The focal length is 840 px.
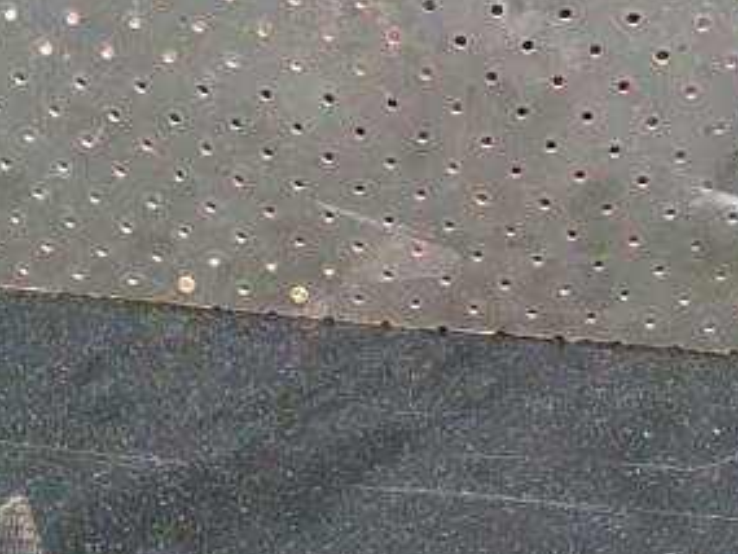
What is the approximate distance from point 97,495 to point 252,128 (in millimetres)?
153

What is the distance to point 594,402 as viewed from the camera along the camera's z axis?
342 millimetres

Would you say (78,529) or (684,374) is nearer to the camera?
(78,529)

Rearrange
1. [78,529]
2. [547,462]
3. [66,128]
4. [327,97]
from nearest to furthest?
[78,529] < [547,462] < [327,97] < [66,128]

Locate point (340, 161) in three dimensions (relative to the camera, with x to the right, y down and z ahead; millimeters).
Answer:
(-11, -48, 350)

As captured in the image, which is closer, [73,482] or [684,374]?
[73,482]

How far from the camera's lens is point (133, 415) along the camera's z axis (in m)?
0.338

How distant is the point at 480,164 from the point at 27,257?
0.214 metres

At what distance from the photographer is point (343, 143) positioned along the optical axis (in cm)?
34.6

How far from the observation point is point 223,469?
31.3cm

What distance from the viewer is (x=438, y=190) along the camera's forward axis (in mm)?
350

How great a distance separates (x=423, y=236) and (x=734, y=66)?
142 millimetres

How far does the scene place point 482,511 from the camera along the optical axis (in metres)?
0.296

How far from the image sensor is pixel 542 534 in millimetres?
287

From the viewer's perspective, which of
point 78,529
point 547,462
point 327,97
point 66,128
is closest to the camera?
point 78,529

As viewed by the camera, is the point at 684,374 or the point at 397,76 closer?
the point at 397,76

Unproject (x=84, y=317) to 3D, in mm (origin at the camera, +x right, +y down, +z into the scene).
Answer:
(-129, 18, 393)

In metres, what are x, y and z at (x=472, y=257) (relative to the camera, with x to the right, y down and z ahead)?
(0.046, -0.009, 0.363)

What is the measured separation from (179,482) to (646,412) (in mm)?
182

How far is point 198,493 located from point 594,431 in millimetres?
151

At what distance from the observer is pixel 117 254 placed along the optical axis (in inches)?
15.34

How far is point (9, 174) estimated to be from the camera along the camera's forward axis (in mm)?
378

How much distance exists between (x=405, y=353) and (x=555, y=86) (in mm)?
131
